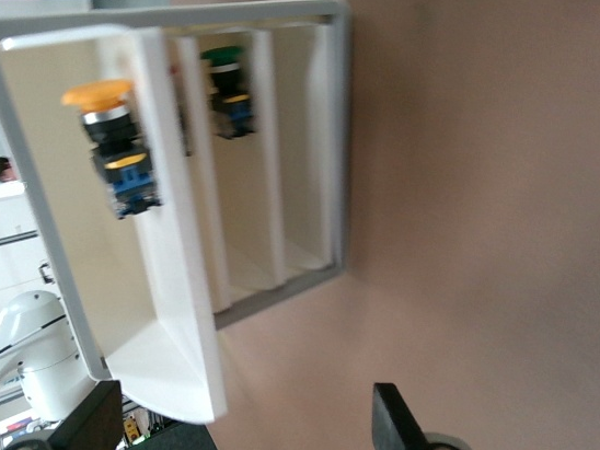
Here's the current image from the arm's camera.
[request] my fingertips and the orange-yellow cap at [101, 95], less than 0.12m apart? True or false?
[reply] False
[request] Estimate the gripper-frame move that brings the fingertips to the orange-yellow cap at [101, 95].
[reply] Left 0.093m, up 0.143m and forward 0.101m
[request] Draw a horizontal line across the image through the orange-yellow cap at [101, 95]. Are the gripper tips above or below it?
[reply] Below
